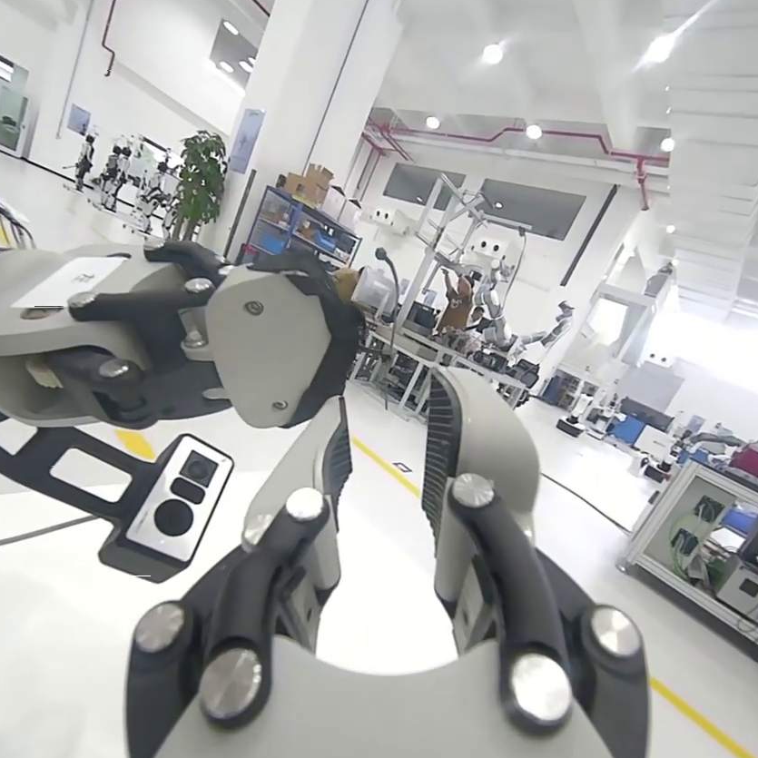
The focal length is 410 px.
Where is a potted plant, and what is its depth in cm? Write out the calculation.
Location: (202, 168)
Opposite edges: (179, 183), (223, 188)
Span in pixels = √((223 - 179)² + (188 - 183)²) = 44 px
Real span ≈ 54.4 cm
Depth = focal length × real span / span in pixels = 410 × 54.4 / 44 = 506.9 cm
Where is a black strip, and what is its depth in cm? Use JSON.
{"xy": [590, 234], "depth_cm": 644.5}
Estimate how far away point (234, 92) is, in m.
6.601
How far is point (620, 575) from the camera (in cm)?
278.1
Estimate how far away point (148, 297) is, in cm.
12.8
